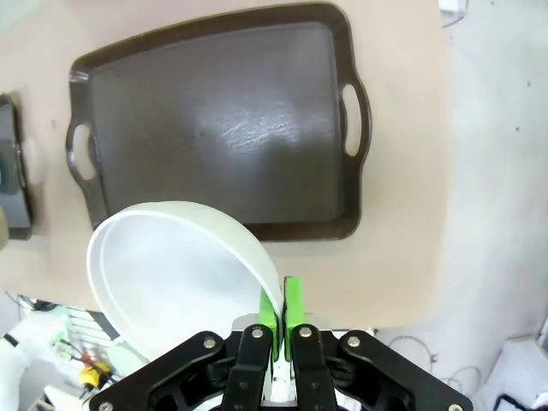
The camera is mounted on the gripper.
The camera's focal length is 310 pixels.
distance between the spot at pixel (349, 133) and the bowl @ (171, 274) = 272 millimetres
deeper object, the spot at pixel (533, 159) vs the bowl @ (171, 274) = the spot at pixel (533, 159)
camera-to-spot at pixel (485, 90) distance = 1089 millimetres
distance from camera to the spot at pixel (342, 316) = 450 millimetres
the spot at pixel (324, 157) depth from viewpoint = 376 millimetres
the spot at pixel (349, 133) camera distance = 356 millimetres
